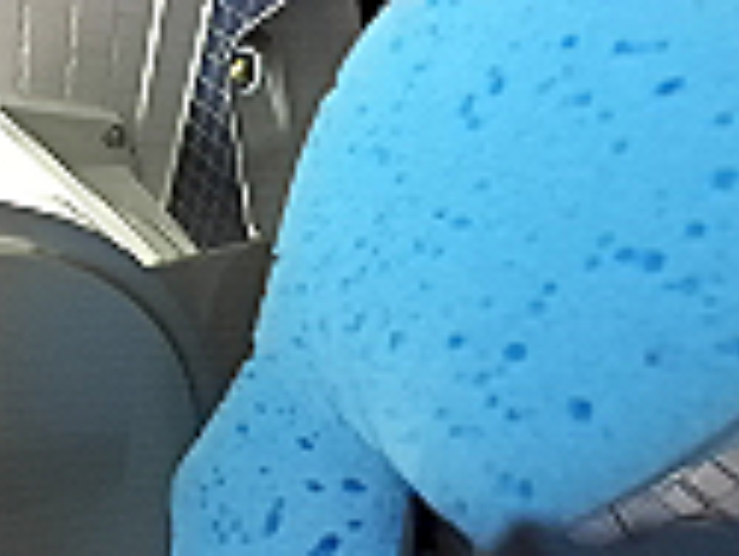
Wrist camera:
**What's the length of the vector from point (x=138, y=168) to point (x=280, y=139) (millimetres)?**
about 621 mm

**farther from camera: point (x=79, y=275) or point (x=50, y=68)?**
point (x=50, y=68)

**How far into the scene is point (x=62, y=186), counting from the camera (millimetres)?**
about 763 mm

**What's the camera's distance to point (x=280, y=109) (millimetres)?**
about 612 mm

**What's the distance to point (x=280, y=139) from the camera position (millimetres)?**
about 617 mm

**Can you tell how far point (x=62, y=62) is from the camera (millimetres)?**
about 896 mm

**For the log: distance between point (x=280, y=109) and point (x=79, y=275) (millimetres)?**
about 529 mm

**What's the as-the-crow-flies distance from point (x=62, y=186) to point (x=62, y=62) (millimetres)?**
about 287 mm

